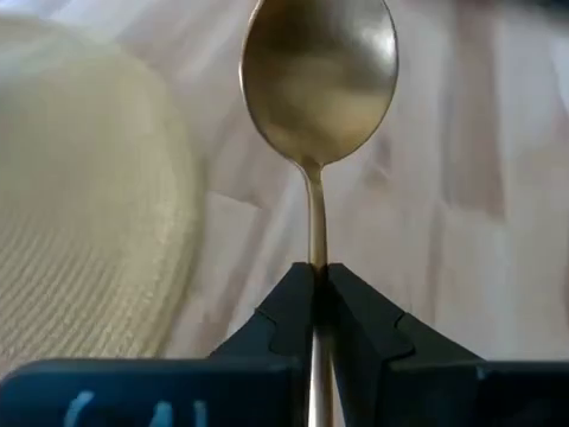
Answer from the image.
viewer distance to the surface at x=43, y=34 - 28 centimeters
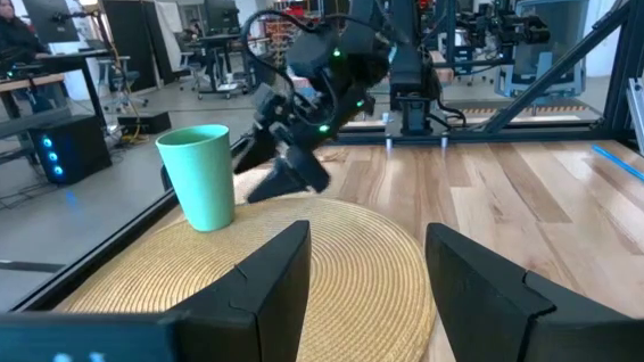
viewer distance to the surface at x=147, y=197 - 268 centimeters
